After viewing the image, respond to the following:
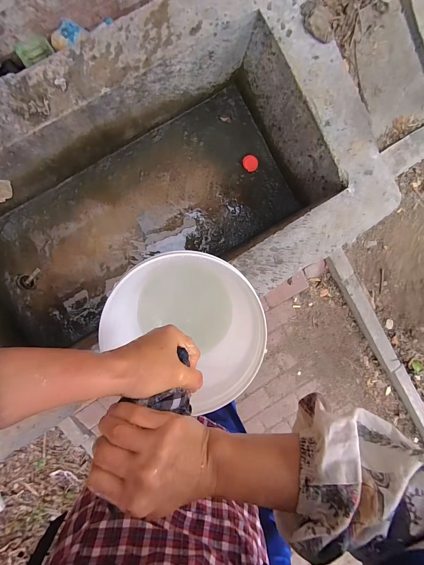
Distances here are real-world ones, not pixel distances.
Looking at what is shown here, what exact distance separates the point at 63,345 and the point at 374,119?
1551mm

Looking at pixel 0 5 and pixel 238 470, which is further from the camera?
pixel 0 5

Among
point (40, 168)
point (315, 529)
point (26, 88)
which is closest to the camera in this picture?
point (315, 529)

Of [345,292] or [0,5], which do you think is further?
[345,292]

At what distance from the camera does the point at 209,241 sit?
949mm

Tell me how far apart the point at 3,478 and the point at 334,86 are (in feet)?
5.854

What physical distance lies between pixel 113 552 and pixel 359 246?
49.61 inches

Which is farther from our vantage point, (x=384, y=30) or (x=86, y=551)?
(x=384, y=30)

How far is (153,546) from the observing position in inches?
15.21

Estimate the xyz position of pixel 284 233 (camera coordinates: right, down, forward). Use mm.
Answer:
(187, -128, 675)

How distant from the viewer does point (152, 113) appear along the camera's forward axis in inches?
31.51

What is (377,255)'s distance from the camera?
1187mm

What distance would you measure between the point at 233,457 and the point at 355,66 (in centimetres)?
145.1

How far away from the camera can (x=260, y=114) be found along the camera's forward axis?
0.860 m

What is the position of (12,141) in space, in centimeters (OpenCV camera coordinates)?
(-44.6, -31.7, 58.2)

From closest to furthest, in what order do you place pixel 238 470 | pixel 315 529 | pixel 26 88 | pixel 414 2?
pixel 315 529, pixel 238 470, pixel 26 88, pixel 414 2

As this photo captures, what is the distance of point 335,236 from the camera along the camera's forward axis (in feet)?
2.256

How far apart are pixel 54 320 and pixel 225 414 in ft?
2.223

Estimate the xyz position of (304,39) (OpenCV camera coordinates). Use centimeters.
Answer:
(22.1, -58.0, 61.9)

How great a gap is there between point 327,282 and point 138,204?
86.6cm

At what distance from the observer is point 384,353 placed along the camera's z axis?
3.828 feet

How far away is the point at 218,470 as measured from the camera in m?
0.229

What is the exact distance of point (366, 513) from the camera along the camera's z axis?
7.53 inches
